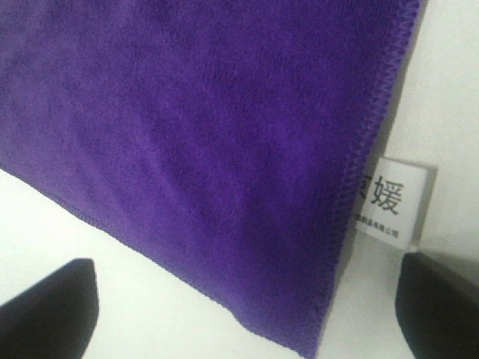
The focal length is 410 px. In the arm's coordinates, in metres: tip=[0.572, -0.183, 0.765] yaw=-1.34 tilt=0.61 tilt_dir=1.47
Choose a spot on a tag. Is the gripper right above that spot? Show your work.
Tag: at (390, 194)
Spot straight below the gripper: (276, 266)
Error right in the image: about 0.035 m
Error up in the image: about 0.030 m
Image right, in the arm's axes = (cos(yaw), sin(yaw)) = (cos(-1.34), sin(-1.34)) = (0.229, -0.973)
Image up, in the arm's axes = (-sin(yaw), cos(yaw)) = (0.973, 0.229)
Move = error right * image right + error up * image up = 0.035 * (0.229, -0.973) + 0.030 * (0.973, 0.229) = (0.037, -0.027) m
Goal = tip + move = (0.572, -0.183) + (0.037, -0.027) = (0.609, -0.210) m
Length of the move = sqrt(0.037^2 + (-0.027)^2) = 0.046 m
Lined up (within 0.02 m)? 0.046 >= 0.02, so no
